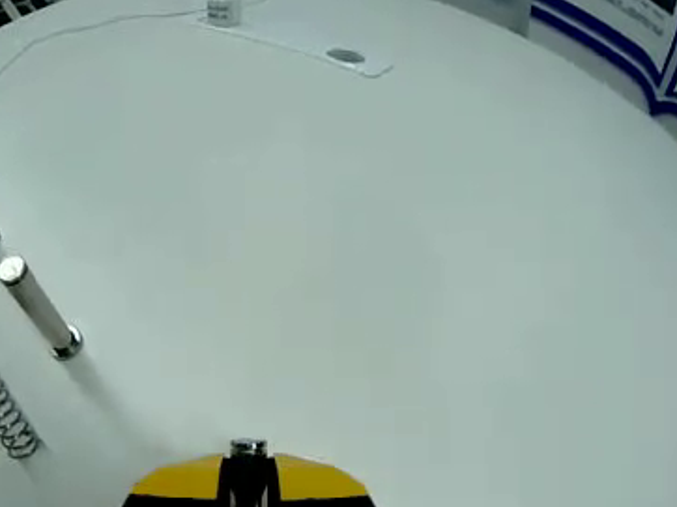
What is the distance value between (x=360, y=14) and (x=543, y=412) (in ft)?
1.933

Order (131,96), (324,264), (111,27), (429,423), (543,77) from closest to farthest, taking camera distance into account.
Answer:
(429,423)
(324,264)
(131,96)
(111,27)
(543,77)

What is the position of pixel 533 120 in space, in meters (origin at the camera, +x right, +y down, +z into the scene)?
(0.226, -0.147, 0.388)

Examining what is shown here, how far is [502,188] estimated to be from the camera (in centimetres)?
28.1

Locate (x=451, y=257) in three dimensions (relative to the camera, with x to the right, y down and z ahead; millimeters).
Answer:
(66, 2, 222)

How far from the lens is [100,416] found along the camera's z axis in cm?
12.8

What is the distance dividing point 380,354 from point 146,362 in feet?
0.338

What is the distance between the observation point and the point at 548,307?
0.212 metres

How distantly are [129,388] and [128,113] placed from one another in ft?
0.750

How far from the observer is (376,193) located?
0.245 metres

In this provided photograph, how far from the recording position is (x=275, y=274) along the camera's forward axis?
0.628 ft

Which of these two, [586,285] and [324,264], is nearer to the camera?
[324,264]

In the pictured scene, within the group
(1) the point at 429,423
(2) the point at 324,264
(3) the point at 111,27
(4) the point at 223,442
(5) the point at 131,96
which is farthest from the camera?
(3) the point at 111,27

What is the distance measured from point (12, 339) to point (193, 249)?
0.345ft

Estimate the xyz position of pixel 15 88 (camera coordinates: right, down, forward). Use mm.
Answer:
(-331, -188, 290)

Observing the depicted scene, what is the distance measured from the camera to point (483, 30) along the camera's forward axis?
65.2 cm

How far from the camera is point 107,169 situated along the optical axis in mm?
222

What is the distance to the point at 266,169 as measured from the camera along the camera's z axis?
0.242 meters

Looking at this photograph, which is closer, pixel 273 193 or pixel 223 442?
pixel 223 442

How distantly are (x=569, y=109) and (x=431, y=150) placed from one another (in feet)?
1.092

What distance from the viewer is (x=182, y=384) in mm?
146

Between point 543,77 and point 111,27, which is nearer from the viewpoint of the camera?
point 111,27

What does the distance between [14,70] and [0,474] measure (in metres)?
0.470
